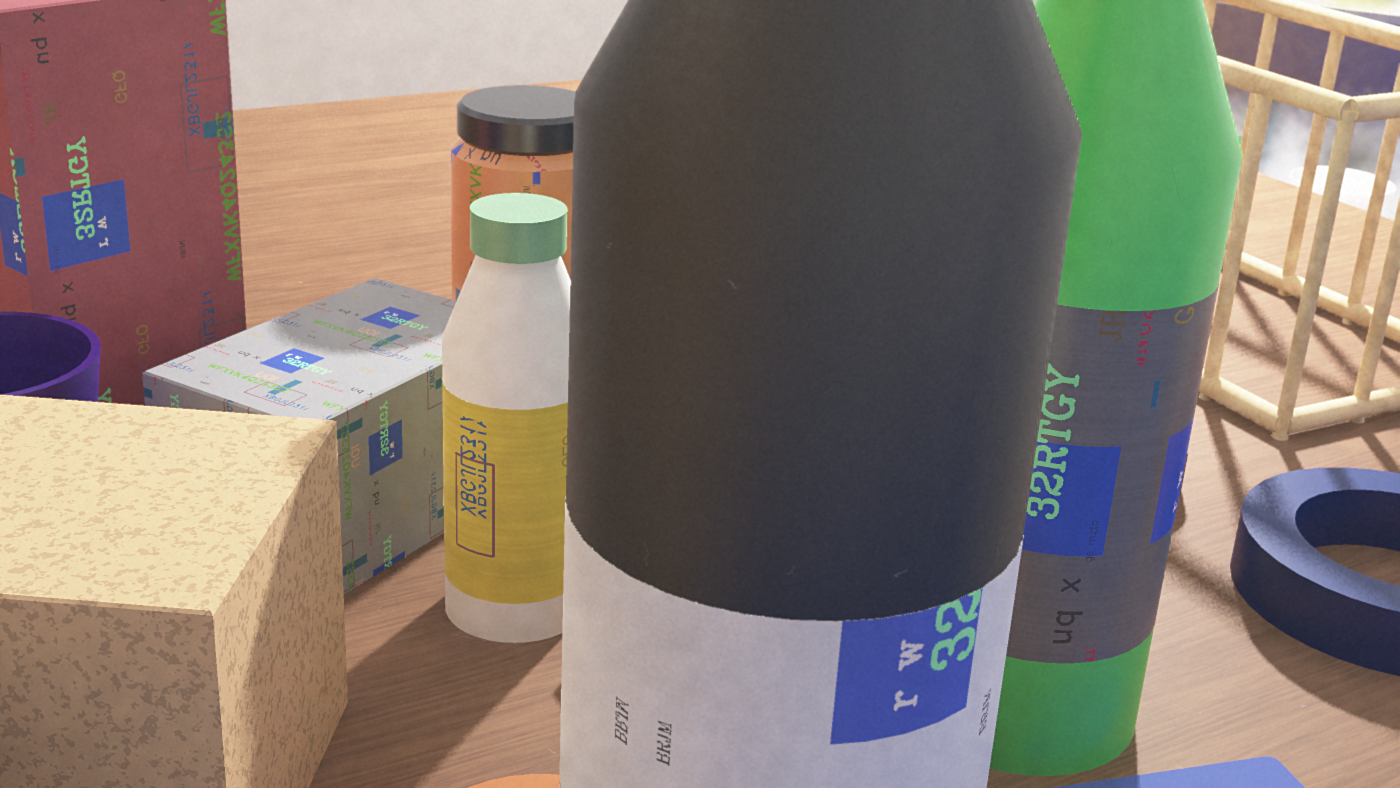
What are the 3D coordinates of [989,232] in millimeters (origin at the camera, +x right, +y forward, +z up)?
(46, 264, 25)

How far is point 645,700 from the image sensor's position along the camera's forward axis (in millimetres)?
302

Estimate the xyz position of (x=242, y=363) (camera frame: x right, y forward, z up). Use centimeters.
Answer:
(-15.9, 58.3, 1.1)

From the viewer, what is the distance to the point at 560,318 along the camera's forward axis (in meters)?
0.52

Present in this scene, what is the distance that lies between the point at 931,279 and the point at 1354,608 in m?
0.36

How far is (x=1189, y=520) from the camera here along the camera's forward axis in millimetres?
662

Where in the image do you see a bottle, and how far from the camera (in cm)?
(507, 423), 52.4 cm

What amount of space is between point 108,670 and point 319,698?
3.93 inches

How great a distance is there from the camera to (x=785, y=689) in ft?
0.95

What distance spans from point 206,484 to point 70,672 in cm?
6.5

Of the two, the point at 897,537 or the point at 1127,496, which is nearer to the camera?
the point at 897,537

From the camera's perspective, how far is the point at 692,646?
29.2 cm

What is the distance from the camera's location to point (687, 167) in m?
0.26

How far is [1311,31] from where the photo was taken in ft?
6.99

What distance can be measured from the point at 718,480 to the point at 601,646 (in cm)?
4.9

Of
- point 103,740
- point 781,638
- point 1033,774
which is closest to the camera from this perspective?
point 781,638

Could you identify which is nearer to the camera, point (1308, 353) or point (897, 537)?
point (897, 537)

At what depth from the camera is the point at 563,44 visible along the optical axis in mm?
3778
